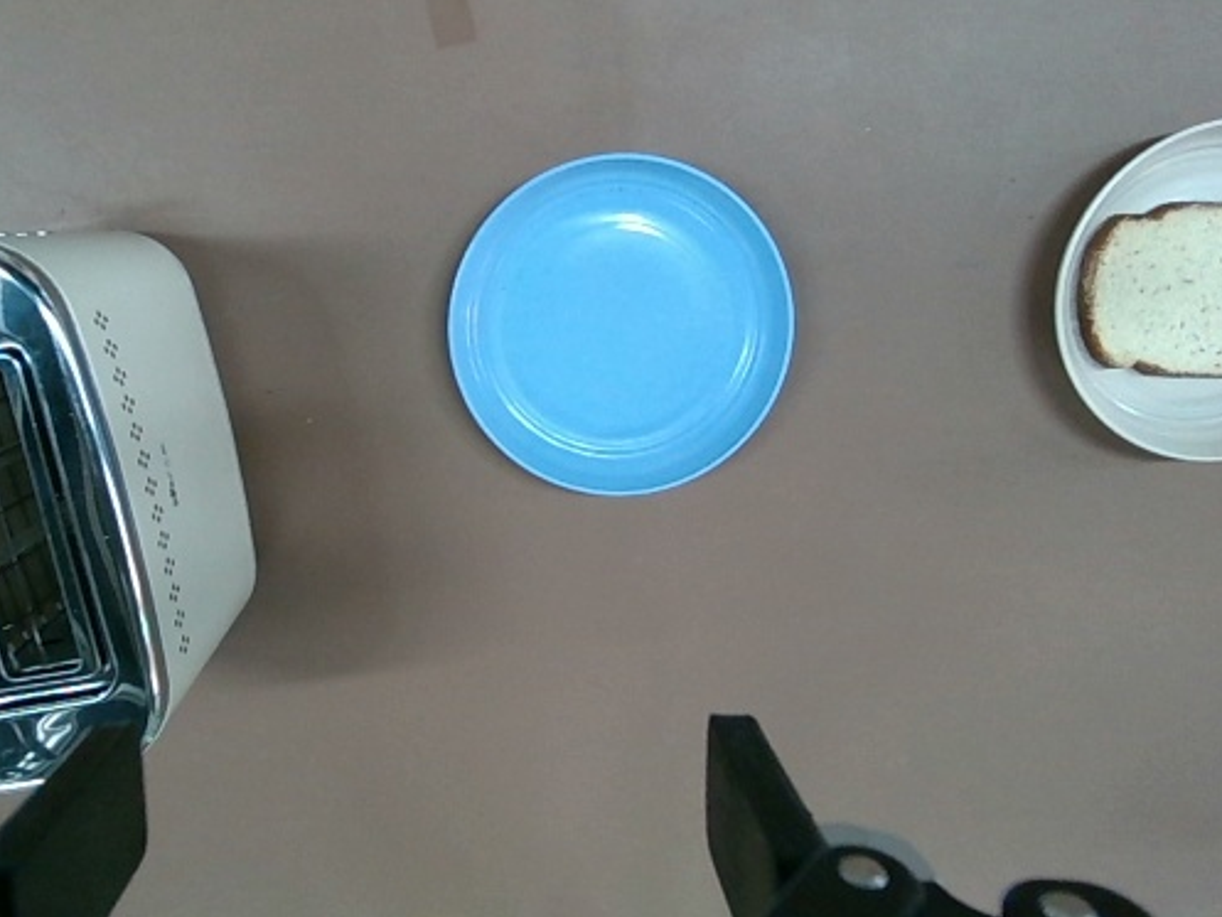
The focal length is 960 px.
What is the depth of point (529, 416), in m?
0.57
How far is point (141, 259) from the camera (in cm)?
50.5
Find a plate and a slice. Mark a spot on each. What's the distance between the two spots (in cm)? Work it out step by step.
Plate: at (623, 313), depth ≈ 56.4 cm
Slice: at (1176, 276), depth ≈ 54.9 cm
Offset across the image ≈ 32.1 cm
Depth offset = 56.4 - 54.9 = 1.5 cm
Straight-line distance = sqrt(offset across the image^2 + depth offset^2) = sqrt(32.1^2 + 1.5^2) = 32.1 cm
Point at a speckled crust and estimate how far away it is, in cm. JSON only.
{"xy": [1115, 222], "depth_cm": 55.0}
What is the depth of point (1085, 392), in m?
0.56
